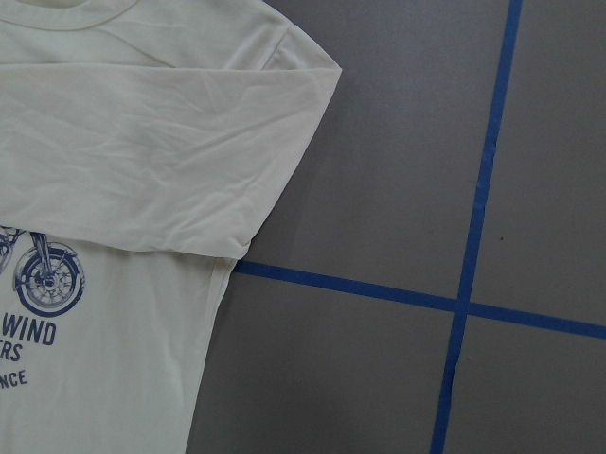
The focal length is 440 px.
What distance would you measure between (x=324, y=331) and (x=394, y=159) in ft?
0.467

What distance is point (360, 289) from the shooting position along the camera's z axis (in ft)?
1.092

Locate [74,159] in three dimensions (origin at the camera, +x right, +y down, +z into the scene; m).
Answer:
(-0.174, -0.050, 0.330)

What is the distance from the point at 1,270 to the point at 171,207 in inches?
5.35

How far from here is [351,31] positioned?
0.341 meters

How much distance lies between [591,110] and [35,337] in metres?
0.460

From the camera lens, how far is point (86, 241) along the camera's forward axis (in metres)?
0.329

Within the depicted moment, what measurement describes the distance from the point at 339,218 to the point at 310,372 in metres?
0.119

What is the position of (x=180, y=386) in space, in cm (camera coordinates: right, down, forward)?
(-9.2, 12.0, 32.6)

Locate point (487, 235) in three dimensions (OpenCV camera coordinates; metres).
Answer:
(0.141, 0.008, 0.337)

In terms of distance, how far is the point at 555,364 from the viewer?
1.095ft

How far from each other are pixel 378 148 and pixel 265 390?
203mm

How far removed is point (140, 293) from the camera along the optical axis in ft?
1.075

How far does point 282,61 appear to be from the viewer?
0.335 m

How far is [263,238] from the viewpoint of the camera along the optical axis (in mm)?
333

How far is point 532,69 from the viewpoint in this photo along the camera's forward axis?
0.343 m

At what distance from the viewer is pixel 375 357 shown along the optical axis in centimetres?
33.1

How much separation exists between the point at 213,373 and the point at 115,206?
14.5 cm
